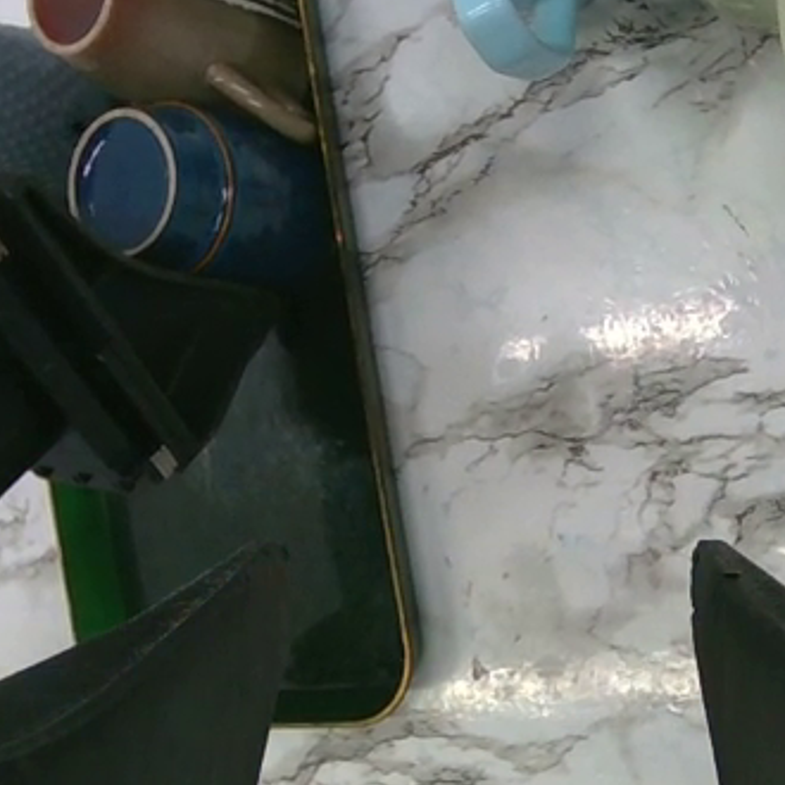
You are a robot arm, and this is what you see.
**Question:** From the camera's view, is the claim 'the brown mug at (155, 17) is not right of the handle at (526, 51)' mistaken?
**Answer:** no

**Question:** Is a small rightward camera yaw a good way to centre the brown mug at (155, 17)?
**Answer:** no

**Question:** If a robot asked for the leftmost of the dark blue mug at (189, 189) and the handle at (526, 51) picked the dark blue mug at (189, 189), did it make a mistake?
**Answer:** no

